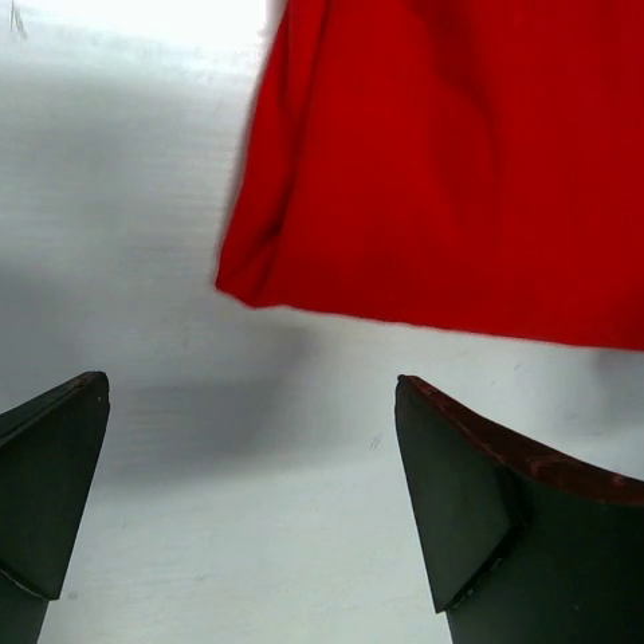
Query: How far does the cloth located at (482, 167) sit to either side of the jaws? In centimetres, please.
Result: 7.6 centimetres to the right
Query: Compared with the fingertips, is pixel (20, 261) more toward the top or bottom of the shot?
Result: top
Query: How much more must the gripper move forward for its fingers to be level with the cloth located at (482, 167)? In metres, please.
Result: 0.070 metres
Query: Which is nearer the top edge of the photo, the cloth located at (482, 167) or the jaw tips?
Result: the cloth located at (482, 167)
